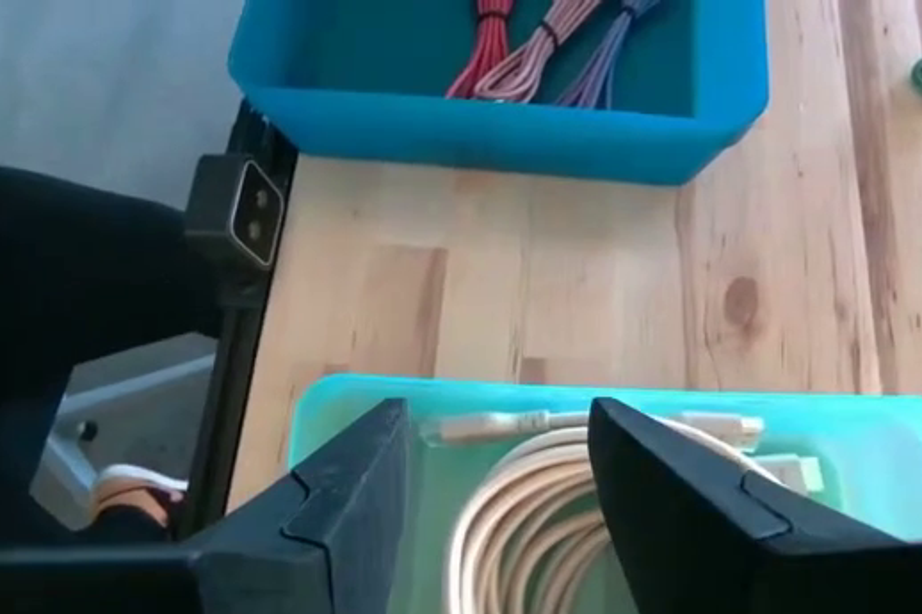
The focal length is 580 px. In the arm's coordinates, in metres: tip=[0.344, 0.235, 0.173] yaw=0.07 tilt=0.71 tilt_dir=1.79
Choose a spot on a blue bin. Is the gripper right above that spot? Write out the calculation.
Blue bin: pixel (344, 64)
Spot straight below the gripper: (519, 476)
Offset right in the image ≈ -0.102 m
Offset up in the image ≈ 0.253 m
Image right, in the arm's axes = (cos(yaw), sin(yaw)) = (cos(0.07), sin(0.07)) = (0.998, 0.070)
Image up, in the arm's axes = (-sin(yaw), cos(yaw)) = (-0.070, 0.998)
Move = offset right × image right + offset up × image up = -0.102 × (0.998, 0.070) + 0.253 × (-0.070, 0.998) = (-0.120, 0.245) m
Goal = tip + move = (0.344, 0.235) + (-0.120, 0.245) = (0.224, 0.480) m
Length of the move = √((-0.120)² + 0.245²) = 0.273 m
Lined up (within 0.02 m)? 0.273 ≥ 0.02, so no
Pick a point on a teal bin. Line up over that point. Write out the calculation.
Teal bin: pixel (906, 468)
Spot straight below the gripper: (519, 476)
Offset right in the image ≈ 0.168 m
Offset up in the image ≈ 0.005 m
Image right, in the arm's axes = (cos(yaw), sin(yaw)) = (cos(0.07), sin(0.07)) = (0.998, 0.070)
Image up, in the arm's axes = (-sin(yaw), cos(yaw)) = (-0.070, 0.998)
Move = offset right × image right + offset up × image up = 0.168 × (0.998, 0.070) + 0.005 × (-0.070, 0.998) = (0.167, 0.017) m
Goal = tip + move = (0.344, 0.235) + (0.167, 0.017) = (0.511, 0.252) m
Length of the move = √(0.167² + 0.017²) = 0.168 m
Lined up already (within 0.02 m)? 0.168 ≥ 0.02, so no
